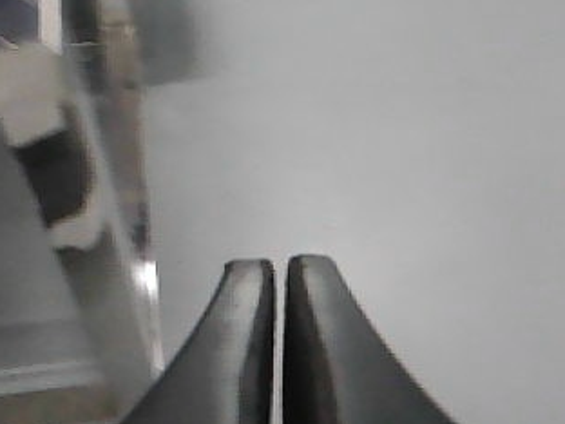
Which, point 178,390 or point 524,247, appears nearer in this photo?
point 178,390

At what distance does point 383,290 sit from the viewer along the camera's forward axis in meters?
1.096

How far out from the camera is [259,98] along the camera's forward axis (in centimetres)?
131.4

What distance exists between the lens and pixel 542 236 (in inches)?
45.73

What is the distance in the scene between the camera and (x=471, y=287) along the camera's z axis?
122.5 centimetres

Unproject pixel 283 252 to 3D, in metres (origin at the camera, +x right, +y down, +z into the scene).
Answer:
(0.001, 0.056, 1.259)

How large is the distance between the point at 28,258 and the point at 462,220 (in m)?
0.574

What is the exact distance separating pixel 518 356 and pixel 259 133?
1.546 feet

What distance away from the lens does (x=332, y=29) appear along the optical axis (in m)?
1.326

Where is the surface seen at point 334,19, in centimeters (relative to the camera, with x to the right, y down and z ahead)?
(7.9, -29.5, 134.1)

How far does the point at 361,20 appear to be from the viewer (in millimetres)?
1335

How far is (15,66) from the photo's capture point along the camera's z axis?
0.389 meters

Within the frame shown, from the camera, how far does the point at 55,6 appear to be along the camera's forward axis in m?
0.394

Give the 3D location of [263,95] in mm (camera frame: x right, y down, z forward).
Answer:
(-28, -172, 1305)

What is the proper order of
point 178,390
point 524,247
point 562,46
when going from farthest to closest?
point 562,46
point 524,247
point 178,390

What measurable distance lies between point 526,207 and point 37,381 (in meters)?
0.654

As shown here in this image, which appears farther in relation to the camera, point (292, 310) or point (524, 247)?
point (524, 247)

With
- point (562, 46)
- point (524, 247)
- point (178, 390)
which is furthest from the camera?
point (562, 46)

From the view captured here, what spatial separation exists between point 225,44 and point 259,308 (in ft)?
4.179

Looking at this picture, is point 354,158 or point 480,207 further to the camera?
point 354,158

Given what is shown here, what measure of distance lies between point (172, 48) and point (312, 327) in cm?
130.2

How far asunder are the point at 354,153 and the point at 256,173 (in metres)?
0.154

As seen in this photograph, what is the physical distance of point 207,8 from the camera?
1.388 meters
